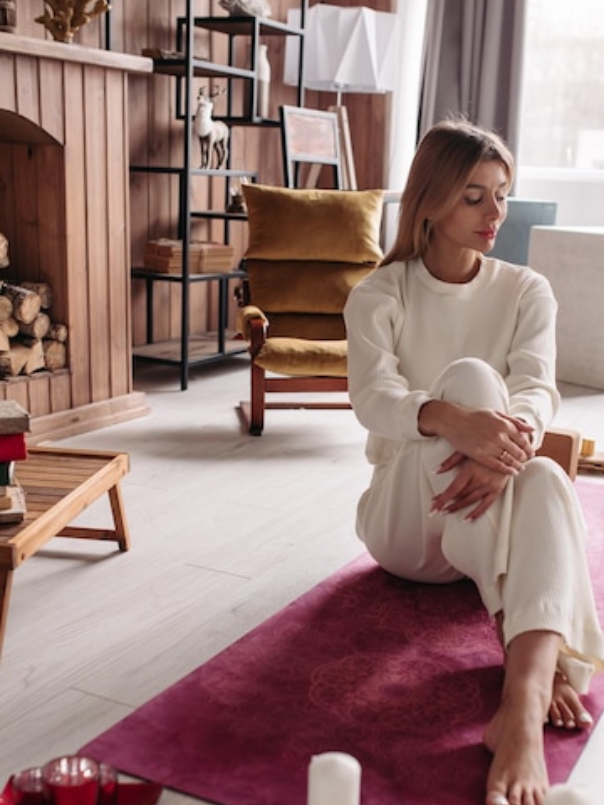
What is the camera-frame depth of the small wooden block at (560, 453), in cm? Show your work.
Edge pixels: (572, 432), (572, 481)
Physical size across the view ~ 13.3 cm
Apparent size = 481 - 432 = 49 px
Focal length ~ 1040 px
Depth = focal length * physical size / apparent size = 1040 * 13.3 / 49 = 282.3 cm
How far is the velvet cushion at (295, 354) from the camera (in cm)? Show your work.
Edge pixels: (257, 355), (347, 359)
Physical size across the view ~ 28.9 cm
Apparent size = sqrt((347 - 257)**2 + (359 - 355)**2) = 90 px
Depth = focal length * physical size / apparent size = 1040 * 28.9 / 90 = 334.0 cm
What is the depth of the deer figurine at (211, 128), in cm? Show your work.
Edge pixels: (217, 88), (216, 169)
Physical size across the view ~ 33.4 cm
Apparent size = sqrt((217 - 216)**2 + (169 - 88)**2) = 81 px
Depth = focal length * physical size / apparent size = 1040 * 33.4 / 81 = 428.8 cm
